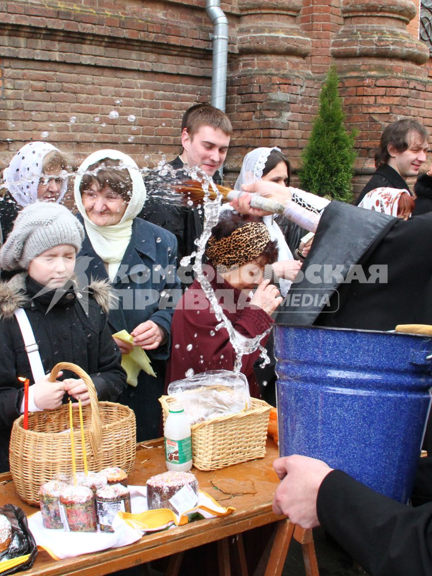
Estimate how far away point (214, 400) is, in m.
3.18
